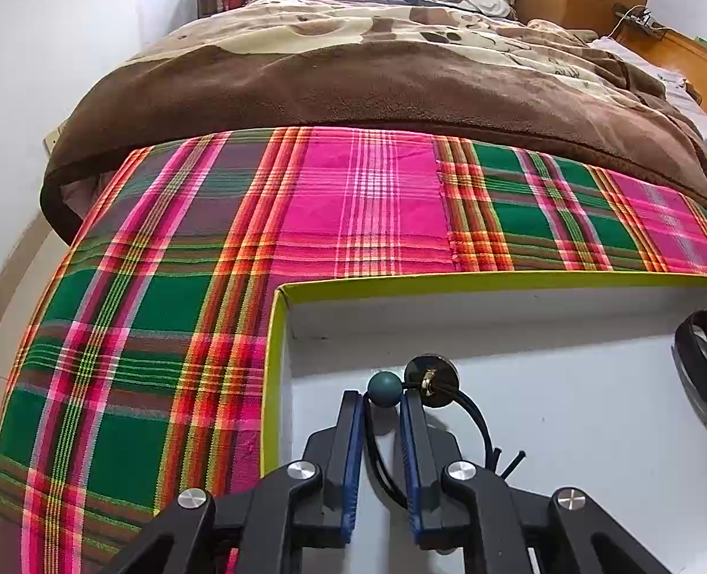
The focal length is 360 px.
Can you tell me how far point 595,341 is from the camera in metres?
0.15

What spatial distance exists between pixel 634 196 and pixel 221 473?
0.36 m

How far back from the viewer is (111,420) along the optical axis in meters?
0.12

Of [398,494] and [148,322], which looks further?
[148,322]

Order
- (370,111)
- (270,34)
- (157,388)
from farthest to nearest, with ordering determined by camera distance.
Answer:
(270,34) → (370,111) → (157,388)

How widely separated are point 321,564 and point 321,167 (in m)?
0.22

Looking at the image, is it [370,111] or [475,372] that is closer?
[475,372]

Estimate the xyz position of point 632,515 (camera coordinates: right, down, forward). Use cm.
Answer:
(11.6, 9.6, 9.2)

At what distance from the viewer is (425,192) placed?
21.7 centimetres

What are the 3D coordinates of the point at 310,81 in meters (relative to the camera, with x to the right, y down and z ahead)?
(-0.075, -0.331, 0.505)

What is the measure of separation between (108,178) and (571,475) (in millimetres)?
770

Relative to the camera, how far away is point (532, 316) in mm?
144

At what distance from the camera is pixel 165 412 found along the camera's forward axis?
0.416 ft

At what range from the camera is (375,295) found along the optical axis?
0.437 ft

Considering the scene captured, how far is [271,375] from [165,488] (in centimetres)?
6.8

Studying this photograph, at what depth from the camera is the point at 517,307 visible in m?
0.14

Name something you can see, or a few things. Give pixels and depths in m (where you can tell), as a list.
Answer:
- teal bead [385,389]: 0.124 m
- round gold charm [433,375]: 0.126 m
- black strap [703,362]
- black cord [477,420]
- plaid cloth [157,321]: 0.154 m
- white tray [593,414]: 0.124 m

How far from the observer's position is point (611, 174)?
0.853 feet
